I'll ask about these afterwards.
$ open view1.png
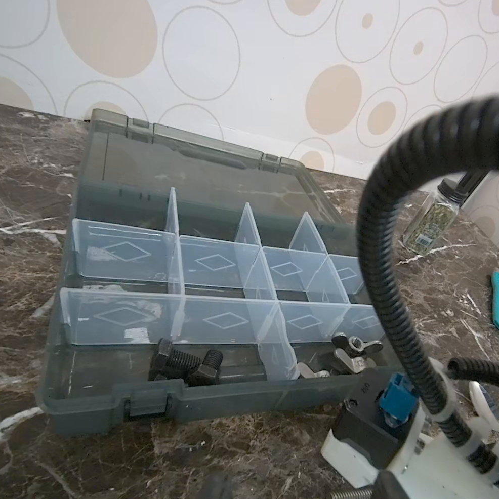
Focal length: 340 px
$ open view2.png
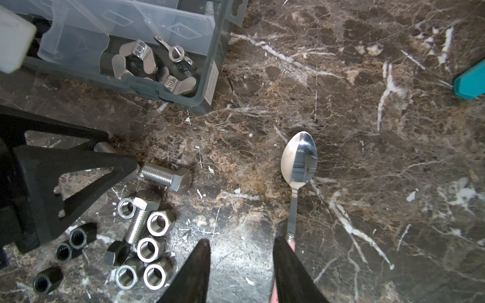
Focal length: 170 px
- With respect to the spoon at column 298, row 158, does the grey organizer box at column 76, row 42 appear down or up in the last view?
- Up.
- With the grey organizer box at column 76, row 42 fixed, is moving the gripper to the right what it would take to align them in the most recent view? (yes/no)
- No.
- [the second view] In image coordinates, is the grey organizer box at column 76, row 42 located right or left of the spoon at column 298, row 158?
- Left.
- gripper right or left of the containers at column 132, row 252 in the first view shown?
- Right.
